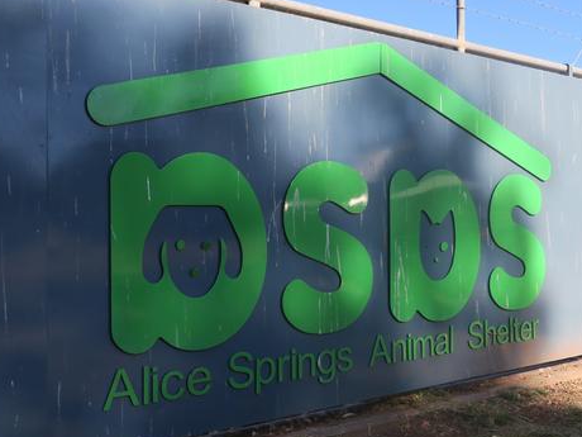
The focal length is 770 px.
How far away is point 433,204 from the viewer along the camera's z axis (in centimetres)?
622

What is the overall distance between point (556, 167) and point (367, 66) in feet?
8.57

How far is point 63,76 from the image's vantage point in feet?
14.2

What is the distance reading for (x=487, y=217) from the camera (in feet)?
21.8

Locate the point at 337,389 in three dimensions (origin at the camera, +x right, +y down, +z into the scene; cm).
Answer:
(34, 124, 559)

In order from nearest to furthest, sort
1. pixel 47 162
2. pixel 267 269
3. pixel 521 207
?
pixel 47 162
pixel 267 269
pixel 521 207

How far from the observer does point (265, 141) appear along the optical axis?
205 inches

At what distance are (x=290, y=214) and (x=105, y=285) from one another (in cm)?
141

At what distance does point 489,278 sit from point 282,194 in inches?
92.0

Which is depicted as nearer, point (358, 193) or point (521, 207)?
point (358, 193)

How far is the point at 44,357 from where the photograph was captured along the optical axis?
424 centimetres

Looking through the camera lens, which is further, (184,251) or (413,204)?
(413,204)

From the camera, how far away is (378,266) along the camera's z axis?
5823mm

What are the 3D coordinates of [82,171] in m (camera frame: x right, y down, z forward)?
(-1.16, -0.26, 4.41)

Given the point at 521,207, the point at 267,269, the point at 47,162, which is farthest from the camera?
the point at 521,207

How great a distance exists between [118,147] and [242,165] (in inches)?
34.4

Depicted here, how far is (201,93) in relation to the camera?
4.88 metres

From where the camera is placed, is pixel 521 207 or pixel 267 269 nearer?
pixel 267 269

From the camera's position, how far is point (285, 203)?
530 cm

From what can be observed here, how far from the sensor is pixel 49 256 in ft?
14.0

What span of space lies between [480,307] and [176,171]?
3.12 m

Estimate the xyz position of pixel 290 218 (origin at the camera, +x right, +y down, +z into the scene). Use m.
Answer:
(0.00, 0.00, 5.32)

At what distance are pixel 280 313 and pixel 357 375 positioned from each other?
89cm
